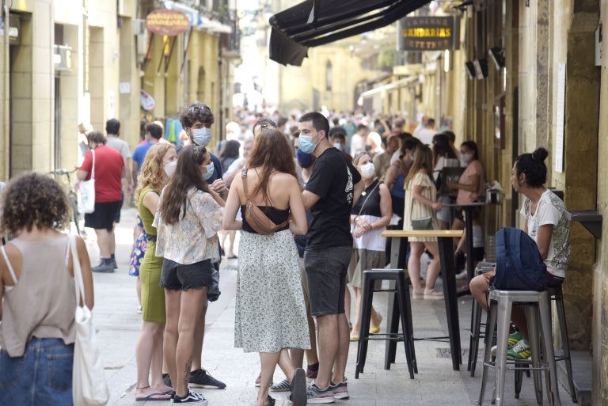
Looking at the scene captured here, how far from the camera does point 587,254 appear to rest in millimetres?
18161

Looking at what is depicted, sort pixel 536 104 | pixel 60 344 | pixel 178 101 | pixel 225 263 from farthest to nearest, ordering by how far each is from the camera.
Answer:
pixel 178 101 > pixel 225 263 > pixel 536 104 > pixel 60 344

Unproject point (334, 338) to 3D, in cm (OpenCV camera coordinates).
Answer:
(20, 91, 1577)

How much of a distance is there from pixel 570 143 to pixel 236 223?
3.48m

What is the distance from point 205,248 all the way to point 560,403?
2.52m

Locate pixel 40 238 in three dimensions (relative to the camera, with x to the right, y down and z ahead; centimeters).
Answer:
(-117, 16, 1050)

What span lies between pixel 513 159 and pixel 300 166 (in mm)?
9181

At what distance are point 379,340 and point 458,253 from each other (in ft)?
28.6

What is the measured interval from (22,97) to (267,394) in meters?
19.6

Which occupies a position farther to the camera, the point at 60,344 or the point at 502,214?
the point at 502,214

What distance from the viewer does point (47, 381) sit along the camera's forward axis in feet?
34.3

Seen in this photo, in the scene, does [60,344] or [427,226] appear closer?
[60,344]

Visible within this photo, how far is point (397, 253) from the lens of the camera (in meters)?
18.8

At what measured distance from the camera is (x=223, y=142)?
106ft

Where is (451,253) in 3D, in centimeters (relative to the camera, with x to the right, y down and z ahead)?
(115, 39, 1826)

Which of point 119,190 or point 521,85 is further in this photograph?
point 119,190

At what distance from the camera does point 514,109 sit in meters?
25.7

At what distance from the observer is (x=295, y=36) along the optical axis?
81.1 ft

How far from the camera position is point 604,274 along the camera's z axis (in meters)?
14.8

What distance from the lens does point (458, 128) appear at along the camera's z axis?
5225cm

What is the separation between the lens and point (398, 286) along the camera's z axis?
17.5 meters

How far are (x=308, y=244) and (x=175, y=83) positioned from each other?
4523 centimetres

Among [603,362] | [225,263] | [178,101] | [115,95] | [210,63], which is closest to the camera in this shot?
[603,362]
